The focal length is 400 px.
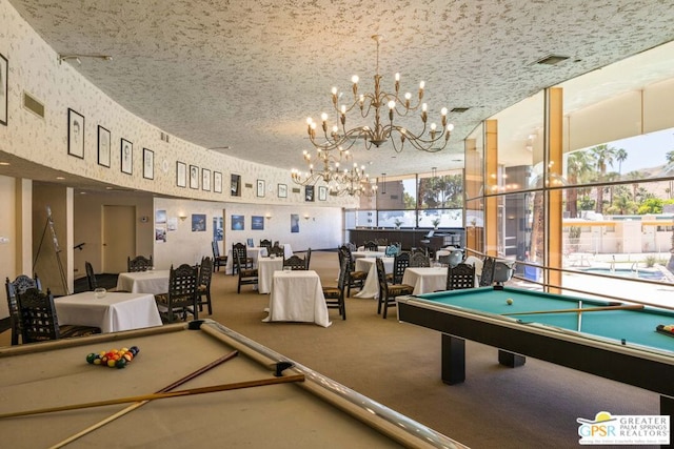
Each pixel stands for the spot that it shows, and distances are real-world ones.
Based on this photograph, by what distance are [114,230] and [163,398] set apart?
12208mm

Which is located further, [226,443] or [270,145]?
[270,145]

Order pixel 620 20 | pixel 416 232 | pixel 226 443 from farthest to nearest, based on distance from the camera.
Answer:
pixel 416 232
pixel 620 20
pixel 226 443

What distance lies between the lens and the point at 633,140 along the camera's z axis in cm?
582

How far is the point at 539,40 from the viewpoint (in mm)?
4812

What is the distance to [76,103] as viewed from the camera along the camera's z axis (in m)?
5.69

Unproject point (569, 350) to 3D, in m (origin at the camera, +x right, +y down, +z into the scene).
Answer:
(1.48, 0.80, 2.54)

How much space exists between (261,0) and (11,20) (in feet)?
8.29

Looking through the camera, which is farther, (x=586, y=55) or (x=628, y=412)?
(x=586, y=55)

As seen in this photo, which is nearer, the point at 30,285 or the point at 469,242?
the point at 30,285

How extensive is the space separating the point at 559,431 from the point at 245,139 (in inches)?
366

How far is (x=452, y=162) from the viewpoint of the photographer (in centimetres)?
1476

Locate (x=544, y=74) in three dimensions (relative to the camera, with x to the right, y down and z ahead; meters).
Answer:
(3.12, -2.26, 6.00)

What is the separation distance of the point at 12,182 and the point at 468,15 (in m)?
7.30

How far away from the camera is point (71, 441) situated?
1289 mm

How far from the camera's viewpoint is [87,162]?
606 centimetres

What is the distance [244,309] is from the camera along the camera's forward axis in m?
7.25

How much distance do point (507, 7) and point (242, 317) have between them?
5.64m

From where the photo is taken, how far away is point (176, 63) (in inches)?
212

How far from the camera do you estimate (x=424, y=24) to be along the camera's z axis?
4340mm

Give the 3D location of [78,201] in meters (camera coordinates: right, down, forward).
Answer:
(-7.57, -0.68, 11.72)

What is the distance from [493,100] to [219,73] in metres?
4.81

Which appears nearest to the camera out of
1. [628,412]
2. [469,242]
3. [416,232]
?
[628,412]
